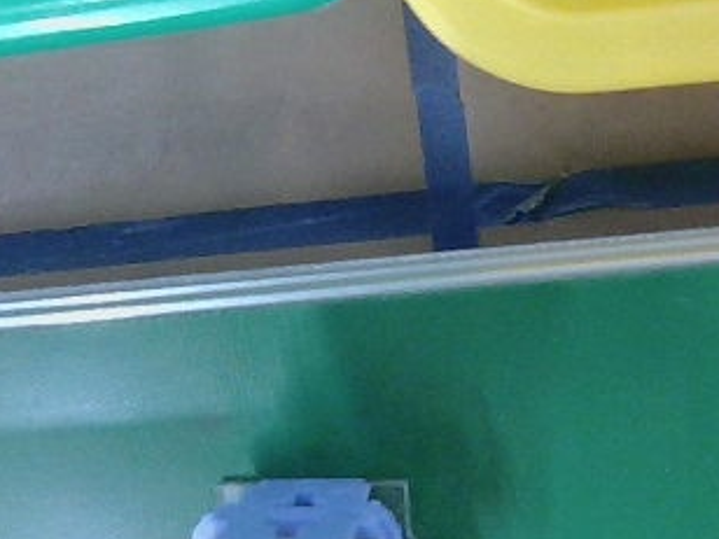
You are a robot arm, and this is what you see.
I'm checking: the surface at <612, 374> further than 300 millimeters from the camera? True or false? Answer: false
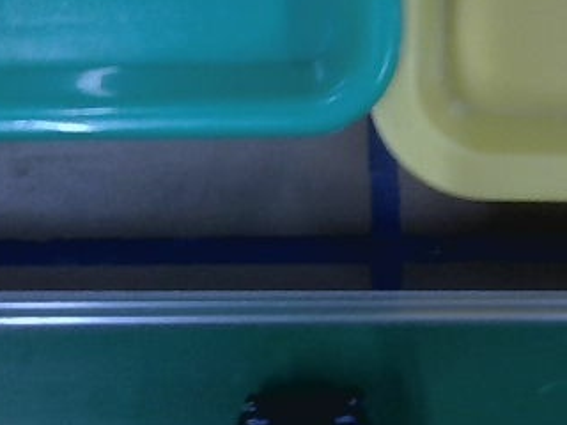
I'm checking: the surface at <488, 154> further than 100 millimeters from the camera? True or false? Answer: true
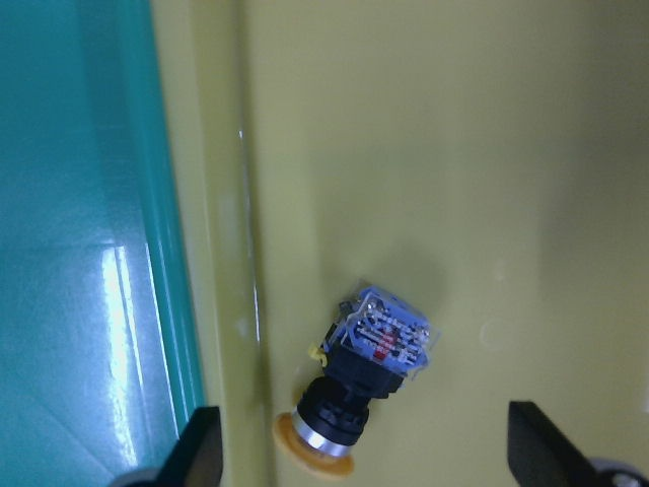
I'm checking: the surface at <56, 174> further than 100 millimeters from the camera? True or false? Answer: true
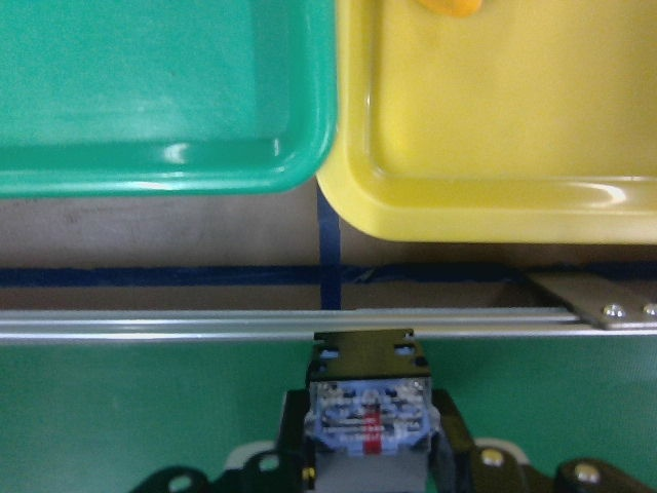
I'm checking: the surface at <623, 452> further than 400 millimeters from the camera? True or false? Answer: false
